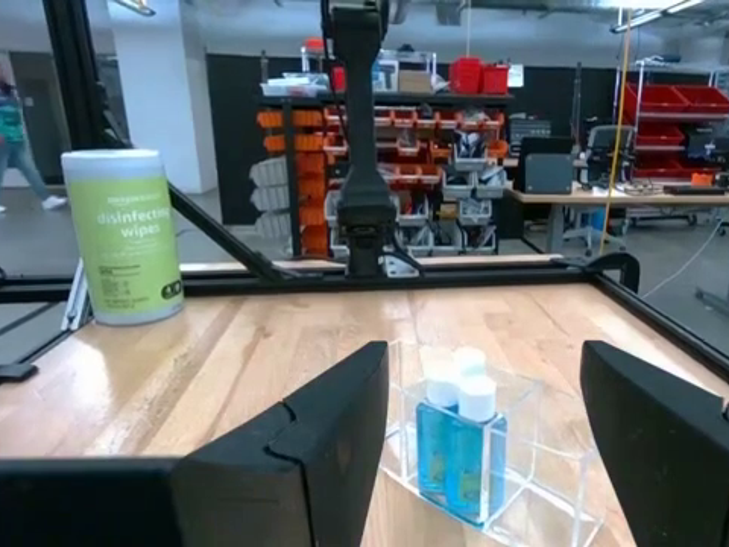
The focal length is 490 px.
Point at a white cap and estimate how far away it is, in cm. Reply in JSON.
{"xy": [477, 388], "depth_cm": 30.2}
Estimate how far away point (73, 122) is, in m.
0.63
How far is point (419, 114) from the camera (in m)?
2.27
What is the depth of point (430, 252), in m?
2.41
